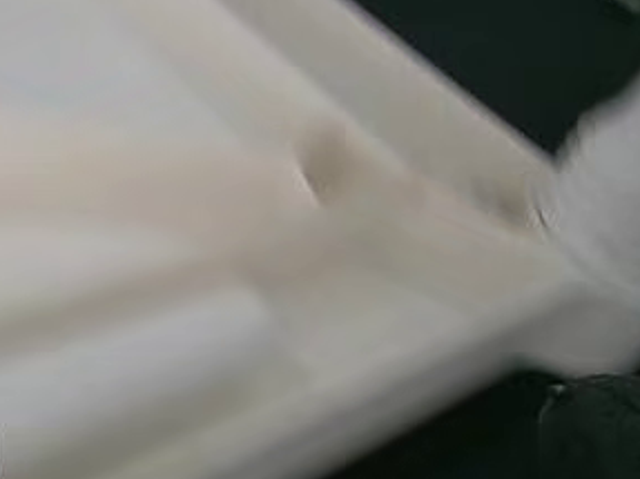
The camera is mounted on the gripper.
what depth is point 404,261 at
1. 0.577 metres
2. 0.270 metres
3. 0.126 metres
2
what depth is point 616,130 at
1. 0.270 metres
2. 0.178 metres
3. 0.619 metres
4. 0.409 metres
1
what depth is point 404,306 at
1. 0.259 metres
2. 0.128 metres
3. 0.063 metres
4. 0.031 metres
1
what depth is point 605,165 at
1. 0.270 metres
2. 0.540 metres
1
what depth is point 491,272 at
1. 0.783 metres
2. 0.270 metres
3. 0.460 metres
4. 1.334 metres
2
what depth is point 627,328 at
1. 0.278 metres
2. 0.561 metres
1
